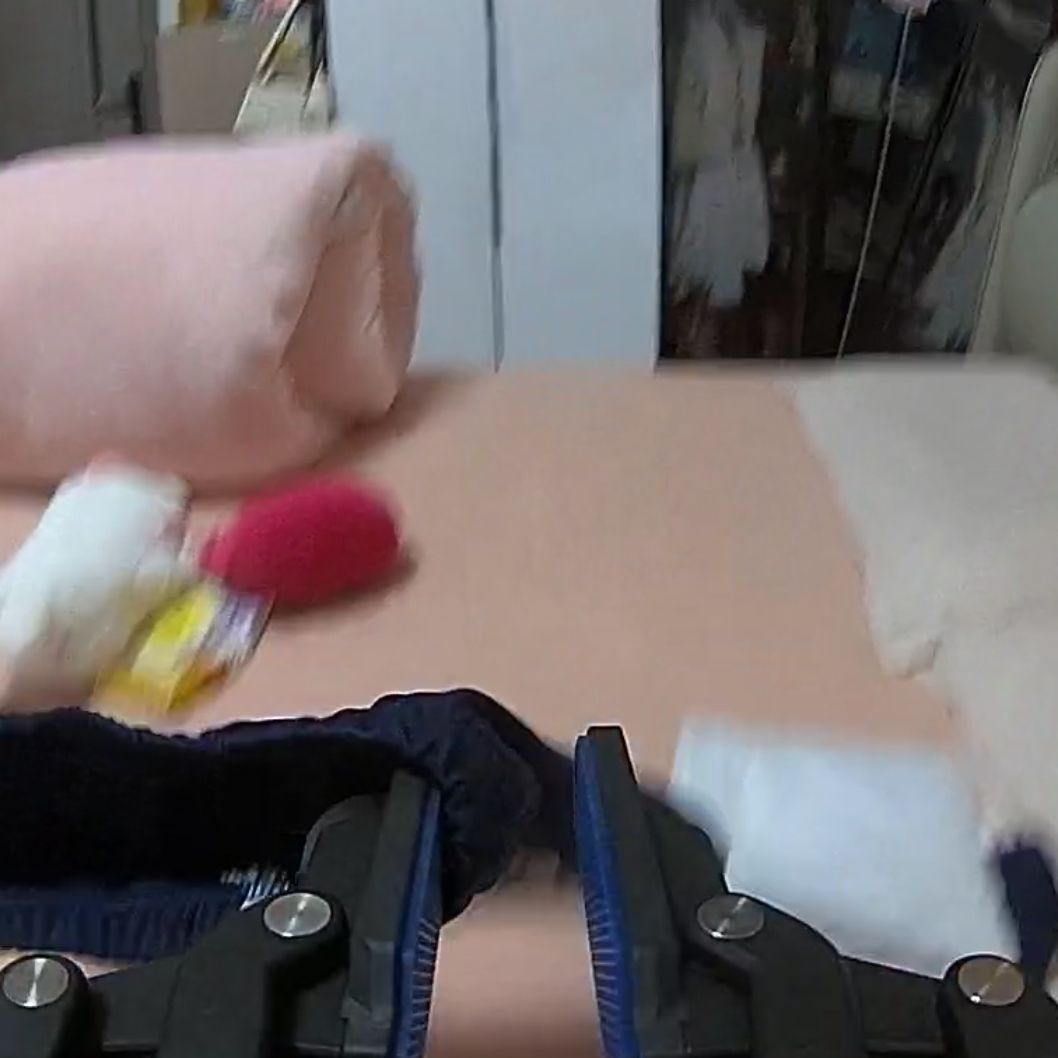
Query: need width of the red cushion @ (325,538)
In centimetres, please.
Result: 11.1 centimetres
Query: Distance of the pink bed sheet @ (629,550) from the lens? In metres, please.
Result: 0.889 metres
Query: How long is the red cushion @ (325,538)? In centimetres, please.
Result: 18.6 centimetres
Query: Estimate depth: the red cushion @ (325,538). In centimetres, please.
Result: 78.1 centimetres
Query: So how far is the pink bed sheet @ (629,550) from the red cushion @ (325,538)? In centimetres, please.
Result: 31.1 centimetres
